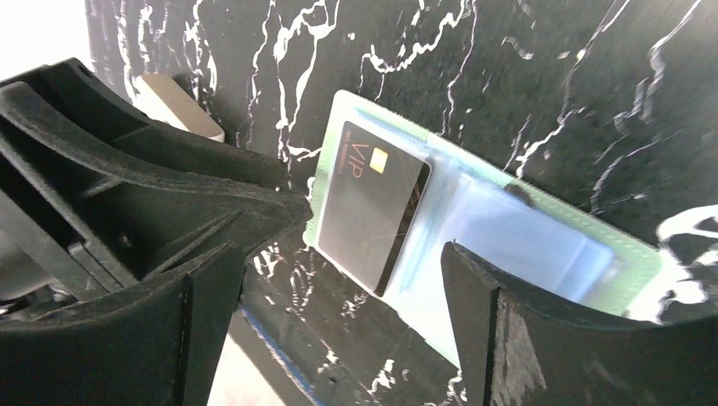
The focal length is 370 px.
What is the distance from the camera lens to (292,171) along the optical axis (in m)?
0.248

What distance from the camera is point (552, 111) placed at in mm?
136

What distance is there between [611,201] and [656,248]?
0.069 ft

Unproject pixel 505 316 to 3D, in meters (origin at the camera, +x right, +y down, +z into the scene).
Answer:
(0.034, 0.026, 0.087)

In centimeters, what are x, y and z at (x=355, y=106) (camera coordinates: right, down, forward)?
(-0.2, -5.4, 19.6)

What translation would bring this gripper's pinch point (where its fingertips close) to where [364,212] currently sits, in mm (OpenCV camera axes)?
(10, -14, 47)

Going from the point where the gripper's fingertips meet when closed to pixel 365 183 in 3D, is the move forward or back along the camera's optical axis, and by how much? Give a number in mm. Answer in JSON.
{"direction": "forward", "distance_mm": 40}

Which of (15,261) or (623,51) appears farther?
(15,261)

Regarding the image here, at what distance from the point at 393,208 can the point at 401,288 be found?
0.048 meters

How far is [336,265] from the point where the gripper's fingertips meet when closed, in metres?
0.077

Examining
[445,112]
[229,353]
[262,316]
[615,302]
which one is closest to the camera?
[615,302]

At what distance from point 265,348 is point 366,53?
0.283 meters

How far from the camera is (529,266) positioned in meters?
0.148

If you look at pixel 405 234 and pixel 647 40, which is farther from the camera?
pixel 405 234

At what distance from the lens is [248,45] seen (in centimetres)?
24.3

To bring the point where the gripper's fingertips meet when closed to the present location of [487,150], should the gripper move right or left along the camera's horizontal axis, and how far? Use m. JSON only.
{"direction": "right", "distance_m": 0.062}

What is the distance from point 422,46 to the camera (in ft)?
0.534

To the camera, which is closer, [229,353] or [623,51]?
[623,51]

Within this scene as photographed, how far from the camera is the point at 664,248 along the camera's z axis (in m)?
0.124

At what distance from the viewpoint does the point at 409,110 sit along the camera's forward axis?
0.577ft

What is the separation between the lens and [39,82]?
153 mm

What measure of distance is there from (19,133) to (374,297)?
0.181 meters

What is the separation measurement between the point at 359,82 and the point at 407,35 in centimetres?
3.6

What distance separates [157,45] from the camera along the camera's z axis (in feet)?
1.081

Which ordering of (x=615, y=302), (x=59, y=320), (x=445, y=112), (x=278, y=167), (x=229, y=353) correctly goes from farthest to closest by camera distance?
1. (x=229, y=353)
2. (x=278, y=167)
3. (x=445, y=112)
4. (x=615, y=302)
5. (x=59, y=320)

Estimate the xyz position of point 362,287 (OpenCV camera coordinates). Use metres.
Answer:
(0.002, 0.047, 0.215)

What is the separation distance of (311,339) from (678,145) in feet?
0.848
